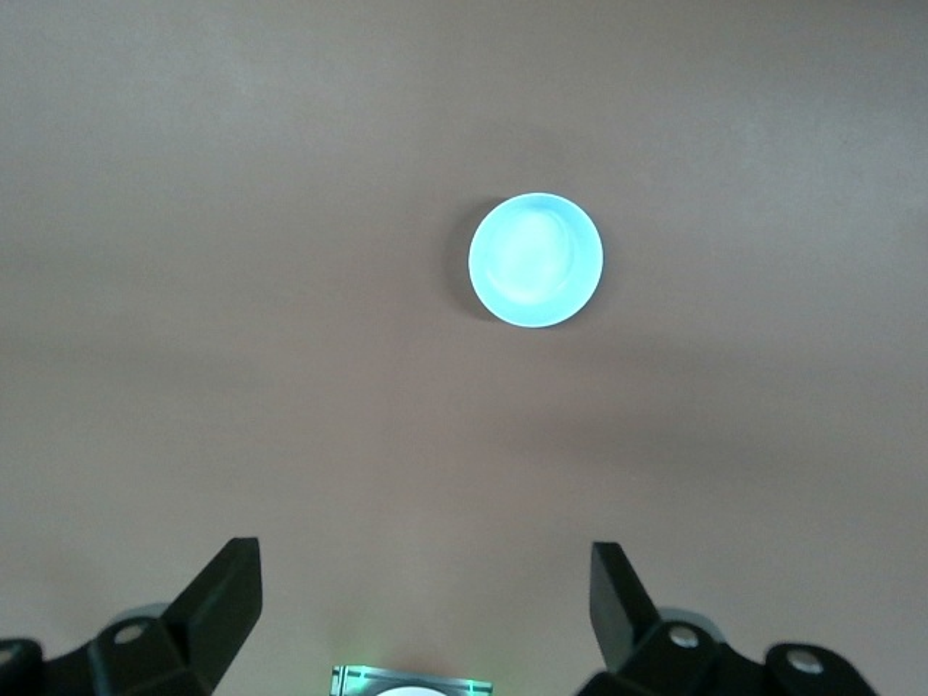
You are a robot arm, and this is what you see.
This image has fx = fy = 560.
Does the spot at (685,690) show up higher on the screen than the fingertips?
no
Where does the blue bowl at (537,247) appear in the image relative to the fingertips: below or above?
above
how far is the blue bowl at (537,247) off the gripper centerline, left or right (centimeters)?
right 8.1 centimeters
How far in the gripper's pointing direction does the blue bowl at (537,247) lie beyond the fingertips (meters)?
0.388 meters
